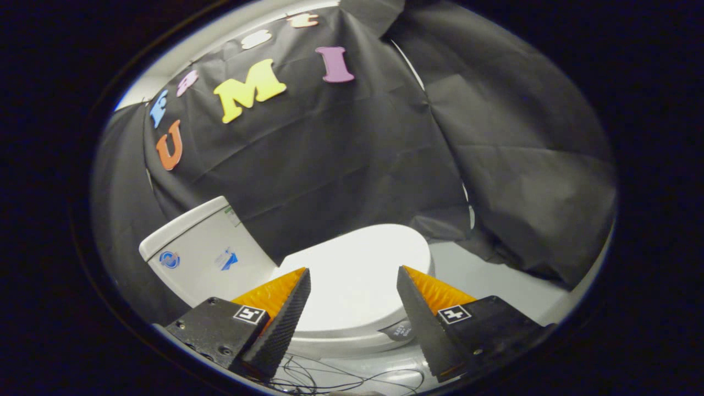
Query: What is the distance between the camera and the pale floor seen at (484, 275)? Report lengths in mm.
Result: About 573 mm
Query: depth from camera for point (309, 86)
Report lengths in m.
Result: About 0.714 m
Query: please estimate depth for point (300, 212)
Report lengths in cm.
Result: About 100.7 cm
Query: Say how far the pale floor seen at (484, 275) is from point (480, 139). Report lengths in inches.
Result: About 26.6 in
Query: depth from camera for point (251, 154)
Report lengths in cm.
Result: About 80.7 cm
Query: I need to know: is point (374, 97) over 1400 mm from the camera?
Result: Nope
